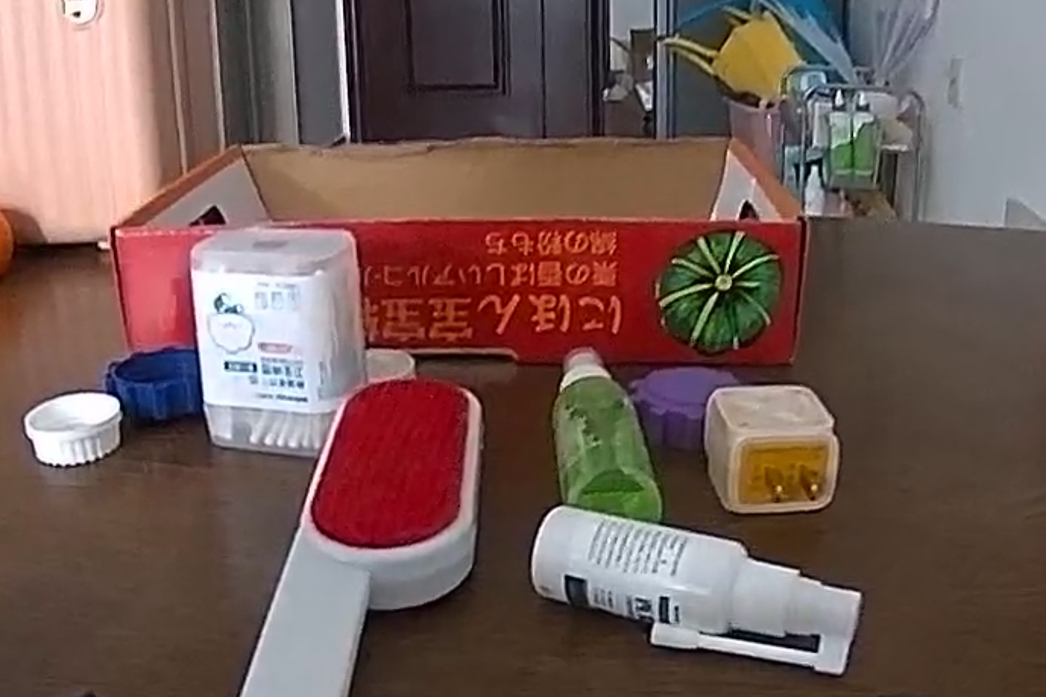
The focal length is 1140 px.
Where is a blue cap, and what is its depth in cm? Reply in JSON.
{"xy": [157, 386], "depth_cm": 47.2}
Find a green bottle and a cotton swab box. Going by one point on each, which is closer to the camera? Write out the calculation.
Green bottle: pixel (604, 439), depth ≈ 38.7 cm
Cotton swab box: pixel (277, 336), depth ≈ 43.4 cm
Compare the depths: 38.7 < 43.4
Closer: green bottle
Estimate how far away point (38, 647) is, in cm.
33.3
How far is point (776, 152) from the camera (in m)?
2.557
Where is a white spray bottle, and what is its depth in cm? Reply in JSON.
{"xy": [674, 580], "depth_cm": 32.2}
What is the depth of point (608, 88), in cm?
487.0
